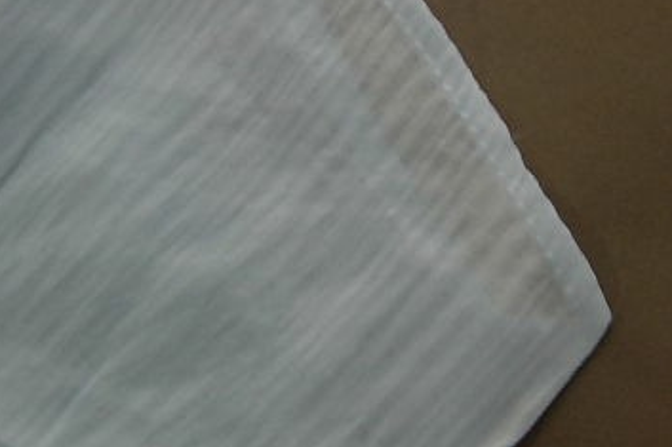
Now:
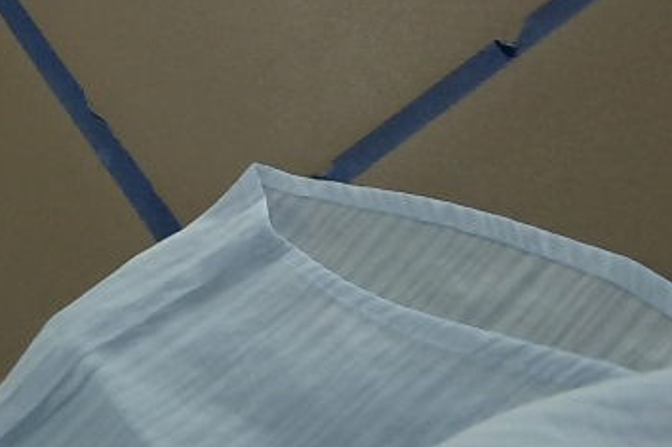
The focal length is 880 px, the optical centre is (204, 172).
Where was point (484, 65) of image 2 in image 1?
out of view
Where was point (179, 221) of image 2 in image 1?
out of view
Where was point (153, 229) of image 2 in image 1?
out of view
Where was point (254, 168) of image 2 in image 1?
out of view
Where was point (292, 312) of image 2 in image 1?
out of view
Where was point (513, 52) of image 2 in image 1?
out of view
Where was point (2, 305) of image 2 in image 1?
out of view
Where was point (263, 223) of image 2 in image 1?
out of view
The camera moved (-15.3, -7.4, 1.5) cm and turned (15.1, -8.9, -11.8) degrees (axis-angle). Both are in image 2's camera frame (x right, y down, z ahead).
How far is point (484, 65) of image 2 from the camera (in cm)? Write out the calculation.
Match in image 1: out of view, so can't triangulate
Estimated depth ≈ 28.9 cm
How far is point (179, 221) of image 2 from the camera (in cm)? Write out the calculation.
Match in image 1: out of view, so can't triangulate
Estimated depth ≈ 29.9 cm
